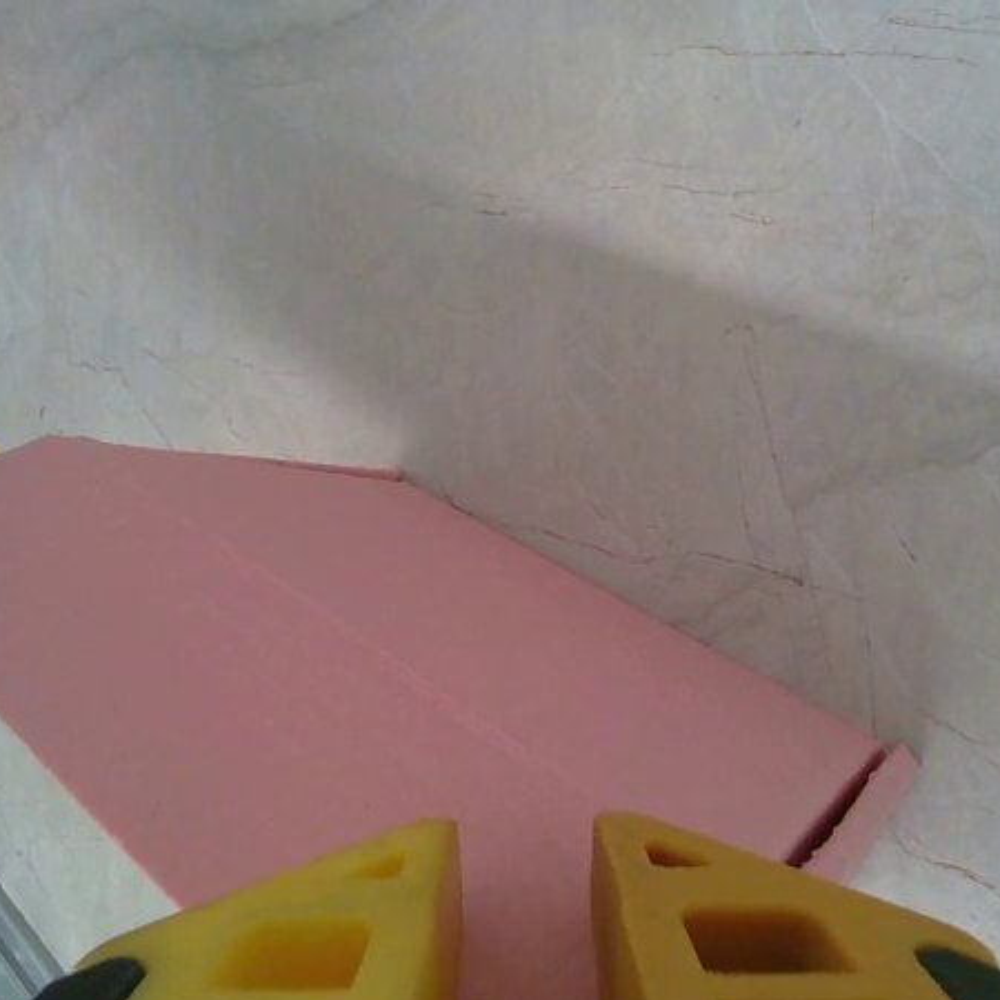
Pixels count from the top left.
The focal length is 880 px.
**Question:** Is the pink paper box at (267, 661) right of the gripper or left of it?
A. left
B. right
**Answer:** A

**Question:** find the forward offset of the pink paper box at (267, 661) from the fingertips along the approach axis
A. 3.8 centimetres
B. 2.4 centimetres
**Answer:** A

